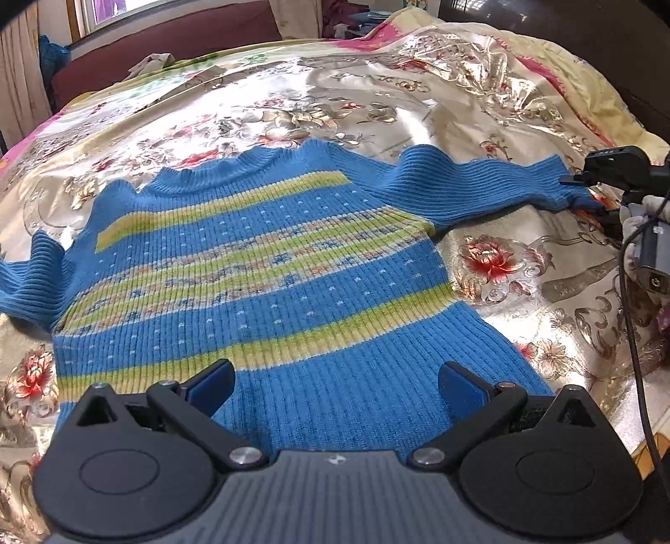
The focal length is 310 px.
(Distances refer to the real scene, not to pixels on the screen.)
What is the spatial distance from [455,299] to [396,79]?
559mm

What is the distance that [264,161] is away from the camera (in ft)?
1.011

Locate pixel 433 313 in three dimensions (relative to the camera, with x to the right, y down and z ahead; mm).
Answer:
(67, 16, 210)

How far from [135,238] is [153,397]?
0.224m

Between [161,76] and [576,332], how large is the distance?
1.304 meters

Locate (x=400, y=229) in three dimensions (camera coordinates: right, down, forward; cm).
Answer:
(5.3, -5.1, 25.1)

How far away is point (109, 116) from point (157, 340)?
30.39 inches

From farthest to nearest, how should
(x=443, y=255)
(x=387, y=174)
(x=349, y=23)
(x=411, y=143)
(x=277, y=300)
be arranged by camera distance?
(x=349, y=23) > (x=411, y=143) > (x=387, y=174) > (x=443, y=255) > (x=277, y=300)

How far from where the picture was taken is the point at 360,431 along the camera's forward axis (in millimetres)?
143

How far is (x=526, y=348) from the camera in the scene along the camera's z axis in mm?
181

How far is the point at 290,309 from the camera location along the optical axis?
0.208 metres

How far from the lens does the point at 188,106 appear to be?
1.605ft

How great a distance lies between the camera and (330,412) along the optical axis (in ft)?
0.494

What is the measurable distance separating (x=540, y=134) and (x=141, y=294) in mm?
606

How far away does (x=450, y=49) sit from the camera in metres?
0.600

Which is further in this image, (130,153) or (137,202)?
(130,153)

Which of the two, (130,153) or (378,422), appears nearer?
(378,422)

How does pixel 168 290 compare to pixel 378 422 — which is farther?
pixel 168 290

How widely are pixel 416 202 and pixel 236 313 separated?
0.179 metres

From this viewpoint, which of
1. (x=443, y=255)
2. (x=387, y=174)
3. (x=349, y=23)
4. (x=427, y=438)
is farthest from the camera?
(x=349, y=23)

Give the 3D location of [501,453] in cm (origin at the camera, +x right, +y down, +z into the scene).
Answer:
(3.6, 3.6, 5.5)

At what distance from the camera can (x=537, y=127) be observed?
43.5 cm

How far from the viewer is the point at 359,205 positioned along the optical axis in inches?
10.64
